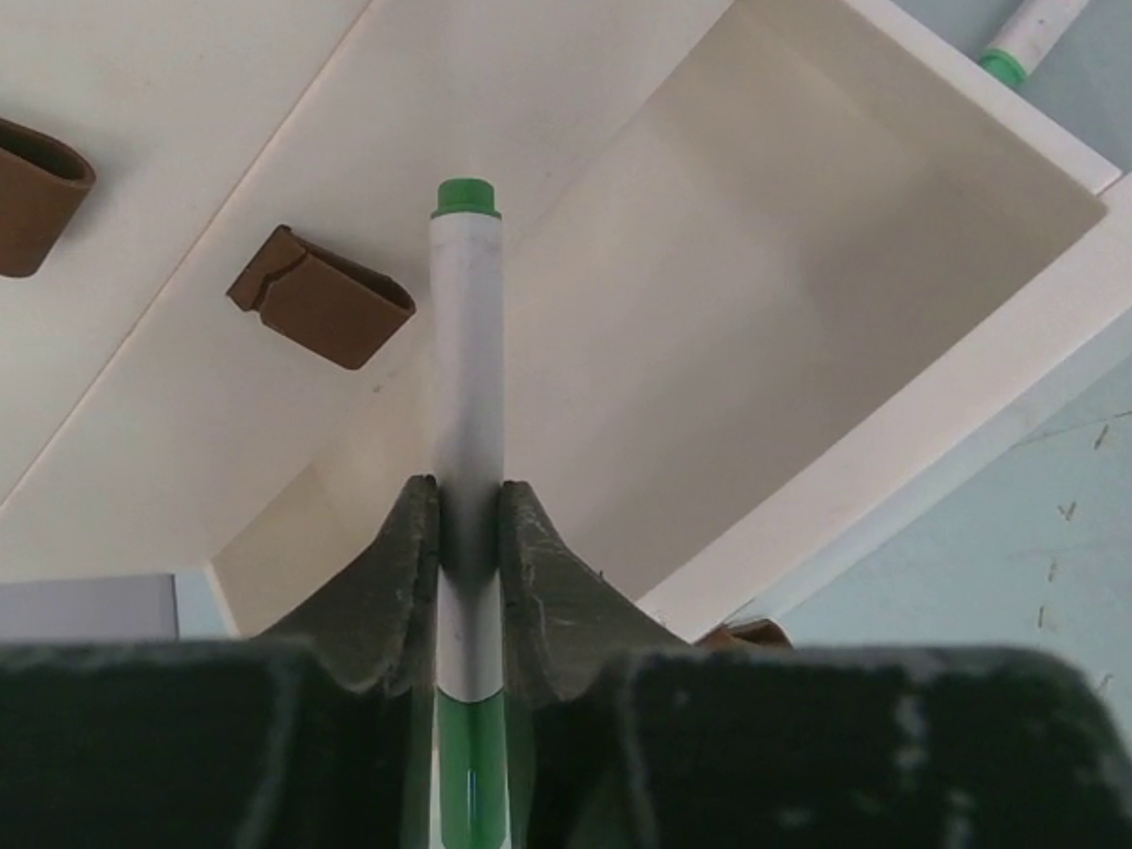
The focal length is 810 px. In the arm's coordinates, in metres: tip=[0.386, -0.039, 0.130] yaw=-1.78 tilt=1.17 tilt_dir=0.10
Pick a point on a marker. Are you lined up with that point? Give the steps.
Marker: at (1032, 27)
Where the gripper would land if lowered vertically: (709, 517)
Error right in the image ~ 0.096 m
Error up in the image ~ 0.122 m
Image right, in the arm's axes = (cos(yaw), sin(yaw)) = (cos(-1.78), sin(-1.78)) = (-0.208, -0.978)
Image up, in the arm's axes = (-sin(yaw), cos(yaw)) = (0.978, -0.208)
Move = error right * image right + error up * image up = 0.096 * (-0.208, -0.978) + 0.122 * (0.978, -0.208) = (0.099, -0.119) m
New position = tip + move = (0.386, -0.039) + (0.099, -0.119) = (0.485, -0.158) m
Distance to move = sqrt(0.099**2 + (-0.119)**2) = 0.155 m
Lined up (within 0.02 m)? 0.155 >= 0.02, so no
